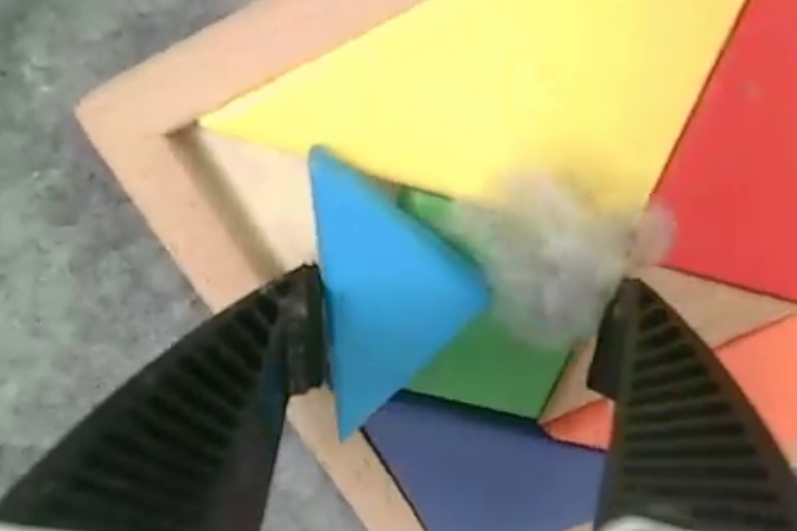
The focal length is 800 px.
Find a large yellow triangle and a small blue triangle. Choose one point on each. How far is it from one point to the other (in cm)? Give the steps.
Large yellow triangle: pixel (565, 60), depth ~ 11.8 cm
Small blue triangle: pixel (405, 292), depth ~ 12.1 cm
Offset in the image plane ~ 4.2 cm
Depth offset = 12.1 - 11.8 = 0.3 cm
Total distance = sqrt(offset in the image plane**2 + depth offset**2) = sqrt(4.2**2 + 0.3**2) = 4.2 cm
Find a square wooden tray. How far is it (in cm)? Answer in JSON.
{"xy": [224, 210], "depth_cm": 12.5}
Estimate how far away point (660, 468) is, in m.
0.086
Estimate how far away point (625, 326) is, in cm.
11.0
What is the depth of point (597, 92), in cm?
12.1
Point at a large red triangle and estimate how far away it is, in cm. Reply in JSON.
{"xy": [796, 187], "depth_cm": 13.0}
